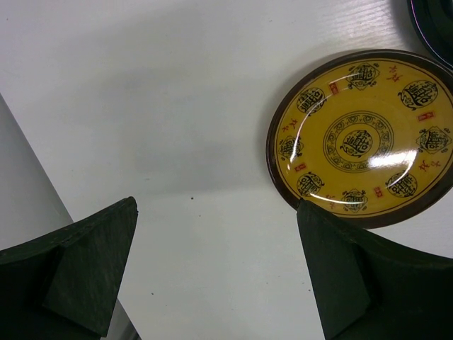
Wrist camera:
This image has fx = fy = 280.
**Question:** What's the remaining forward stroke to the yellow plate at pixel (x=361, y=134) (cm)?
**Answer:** Still 8.5 centimeters.

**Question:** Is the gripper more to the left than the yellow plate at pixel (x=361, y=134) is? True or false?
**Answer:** true

